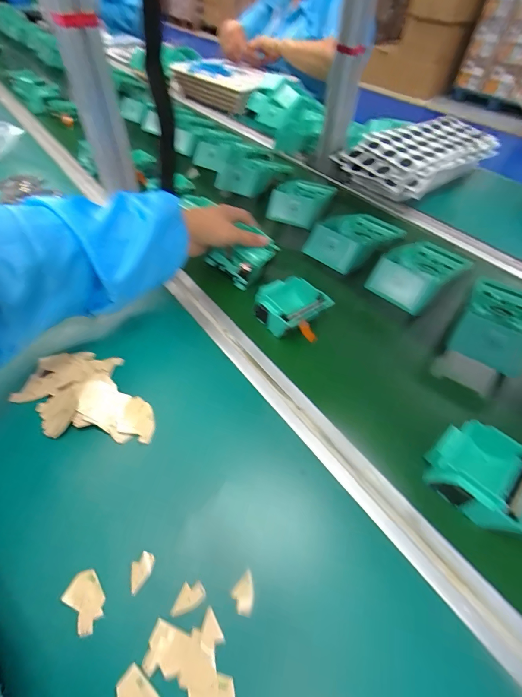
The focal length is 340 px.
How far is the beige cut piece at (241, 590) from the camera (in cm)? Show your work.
Edges: (247, 569), (247, 616)
Real size ≈ 3.5 cm
Size in pixels = 616 - 569 = 47 px
Depth = focal length × real size / size in pixels = 340 × 3.5 / 47 = 25.3 cm
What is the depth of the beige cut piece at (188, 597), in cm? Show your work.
Edges: (197, 581), (180, 615)
Real size ≈ 2.8 cm
Size in pixels = √((197 - 180)² + (615 - 581)²) = 38 px
Depth = focal length × real size / size in pixels = 340 × 2.8 / 38 = 25.1 cm
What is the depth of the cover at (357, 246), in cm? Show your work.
Edges: (308, 236), (405, 235)
Real size ≈ 15.3 cm
Size in pixels = √((405 - 308)² + (236 - 235)²) = 97 px
Depth = focal length × real size / size in pixels = 340 × 15.3 / 97 = 53.6 cm
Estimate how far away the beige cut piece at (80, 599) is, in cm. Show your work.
Edges: (68, 585), (92, 633)
Real size ≈ 4.0 cm
Size in pixels = √((92 - 68)² + (633 - 585)²) = 54 px
Depth = focal length × real size / size in pixels = 340 × 4.0 / 54 = 25.2 cm
